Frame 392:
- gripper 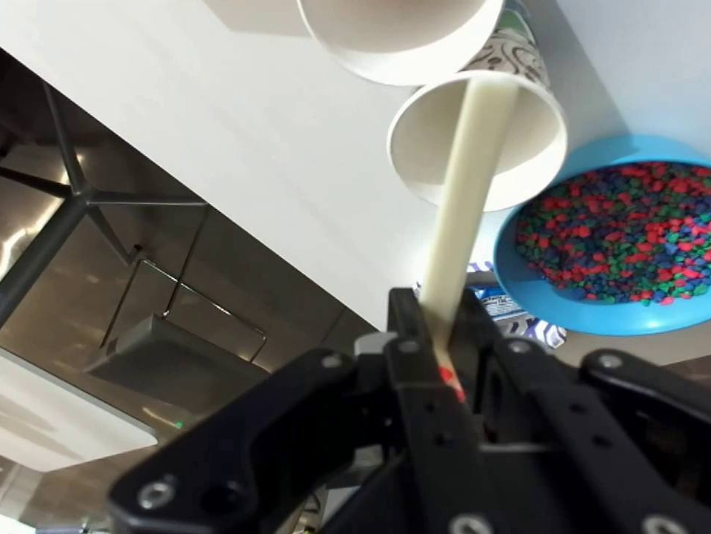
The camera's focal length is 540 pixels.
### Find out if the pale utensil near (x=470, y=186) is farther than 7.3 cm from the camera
Yes.

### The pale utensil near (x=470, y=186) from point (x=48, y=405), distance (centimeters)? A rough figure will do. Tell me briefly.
118 cm

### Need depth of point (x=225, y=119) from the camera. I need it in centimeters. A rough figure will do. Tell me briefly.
Around 44 cm.

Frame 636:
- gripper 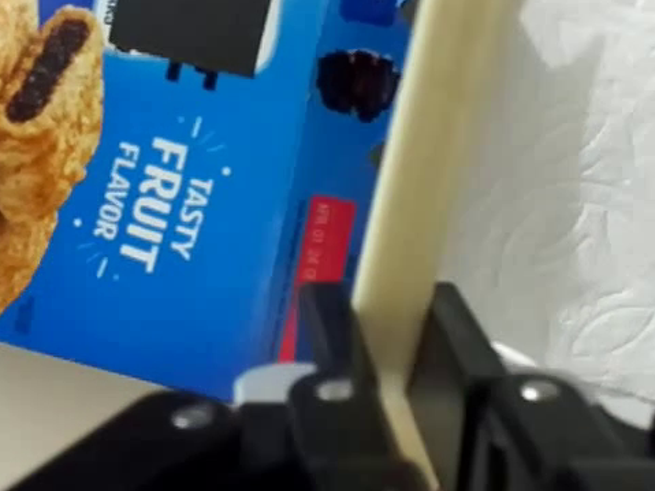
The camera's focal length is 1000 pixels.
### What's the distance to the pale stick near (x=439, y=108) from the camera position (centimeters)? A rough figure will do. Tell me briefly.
14 cm, roughly.

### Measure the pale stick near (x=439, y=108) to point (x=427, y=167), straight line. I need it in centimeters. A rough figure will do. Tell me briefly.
About 1 cm, straight-line.

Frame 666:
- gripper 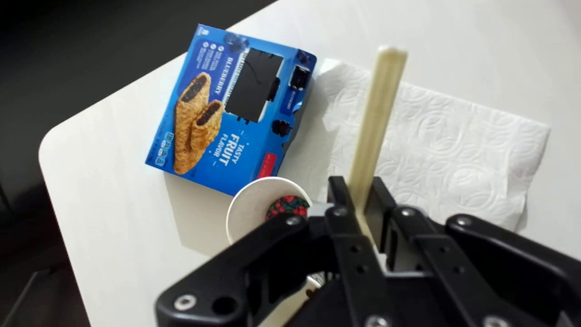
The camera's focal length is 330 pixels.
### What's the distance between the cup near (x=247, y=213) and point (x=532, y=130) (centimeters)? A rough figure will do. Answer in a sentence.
I'd say 34 cm.

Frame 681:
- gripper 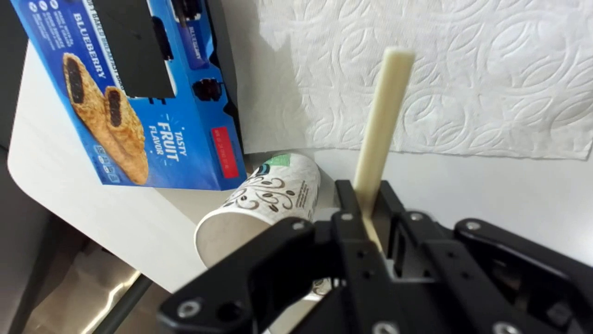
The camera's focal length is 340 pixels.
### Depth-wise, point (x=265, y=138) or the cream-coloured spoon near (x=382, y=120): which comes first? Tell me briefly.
The cream-coloured spoon near (x=382, y=120), I think.

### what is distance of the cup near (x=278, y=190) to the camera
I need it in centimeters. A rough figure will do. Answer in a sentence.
The camera is 26 cm from the cup near (x=278, y=190).

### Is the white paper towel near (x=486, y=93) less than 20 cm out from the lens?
No.

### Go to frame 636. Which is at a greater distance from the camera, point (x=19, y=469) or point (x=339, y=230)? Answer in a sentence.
Point (x=19, y=469) is the farther one.

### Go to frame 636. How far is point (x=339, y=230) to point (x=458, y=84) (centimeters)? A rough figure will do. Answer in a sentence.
They're about 15 cm apart.

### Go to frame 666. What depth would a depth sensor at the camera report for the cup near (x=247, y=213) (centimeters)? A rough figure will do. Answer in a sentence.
I'd estimate 35 cm.

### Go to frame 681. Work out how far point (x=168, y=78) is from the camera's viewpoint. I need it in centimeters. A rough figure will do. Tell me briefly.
About 27 cm from the camera.

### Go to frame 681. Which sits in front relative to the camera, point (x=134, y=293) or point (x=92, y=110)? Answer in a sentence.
Point (x=92, y=110) is nearer.

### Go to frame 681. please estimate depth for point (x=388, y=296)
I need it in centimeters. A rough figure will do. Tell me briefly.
8 cm from the camera.

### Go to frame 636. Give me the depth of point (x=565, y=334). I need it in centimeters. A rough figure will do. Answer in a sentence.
I'd estimate 31 cm.

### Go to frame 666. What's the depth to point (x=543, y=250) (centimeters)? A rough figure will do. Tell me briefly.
Estimated at 10 cm.

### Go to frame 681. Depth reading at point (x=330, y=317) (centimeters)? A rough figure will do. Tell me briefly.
About 8 cm.

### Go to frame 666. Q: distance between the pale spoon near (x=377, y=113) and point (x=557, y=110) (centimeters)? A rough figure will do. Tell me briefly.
Straight line: 37 cm.

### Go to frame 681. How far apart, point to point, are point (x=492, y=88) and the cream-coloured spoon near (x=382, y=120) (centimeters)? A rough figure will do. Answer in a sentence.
I get 16 cm.

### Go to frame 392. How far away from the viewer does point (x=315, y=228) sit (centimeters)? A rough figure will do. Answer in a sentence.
It's 51 cm away.

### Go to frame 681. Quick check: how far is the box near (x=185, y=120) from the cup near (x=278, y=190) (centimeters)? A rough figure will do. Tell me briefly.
Roughly 10 cm in a straight line.

